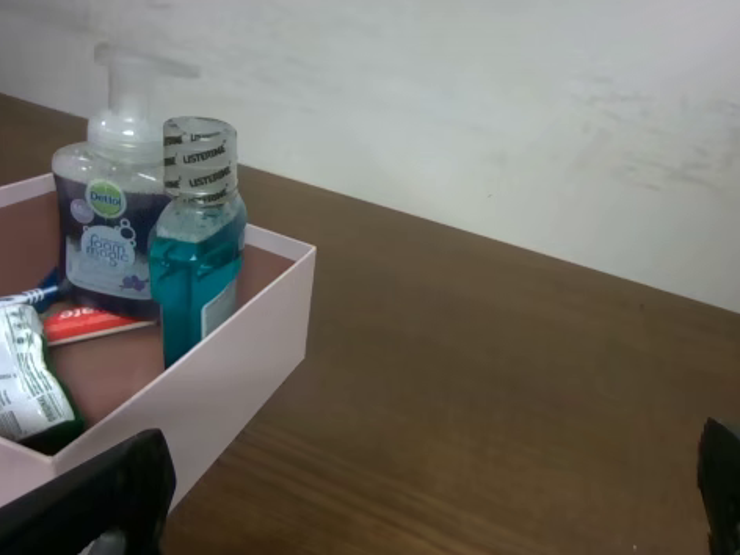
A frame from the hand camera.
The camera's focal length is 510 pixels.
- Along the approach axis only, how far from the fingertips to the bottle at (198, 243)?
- 14.3 cm
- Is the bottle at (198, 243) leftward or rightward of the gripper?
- Left
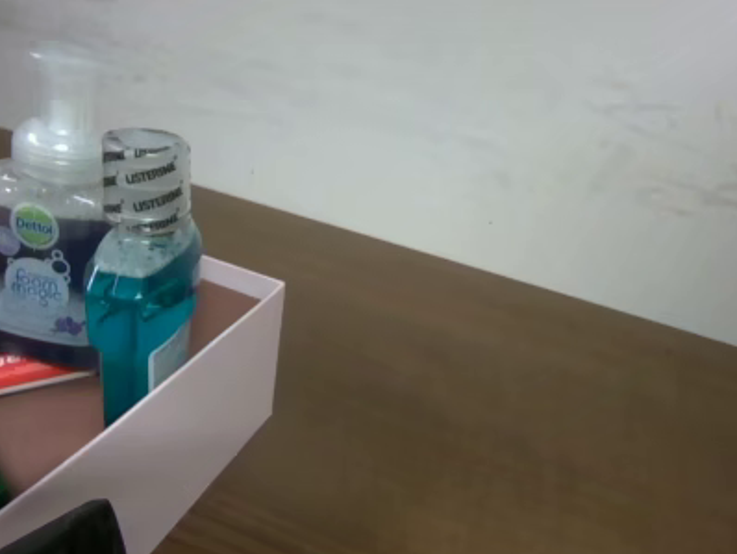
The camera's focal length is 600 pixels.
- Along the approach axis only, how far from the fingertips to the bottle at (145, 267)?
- 14.5 cm
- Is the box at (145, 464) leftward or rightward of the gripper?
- Left
